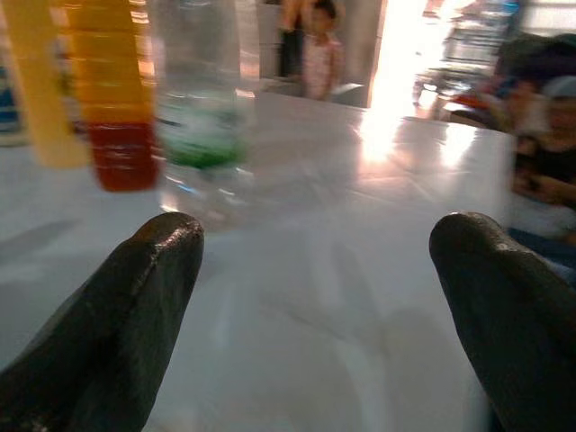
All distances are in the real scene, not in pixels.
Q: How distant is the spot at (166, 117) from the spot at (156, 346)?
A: 19.0 centimetres.
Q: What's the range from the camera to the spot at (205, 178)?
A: 24.5 centimetres.
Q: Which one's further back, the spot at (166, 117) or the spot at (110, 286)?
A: The spot at (166, 117).
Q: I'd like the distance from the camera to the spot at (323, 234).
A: 28.2 centimetres.
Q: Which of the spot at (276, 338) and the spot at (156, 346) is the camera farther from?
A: The spot at (276, 338).
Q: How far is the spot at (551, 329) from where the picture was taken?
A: 6.0 centimetres.
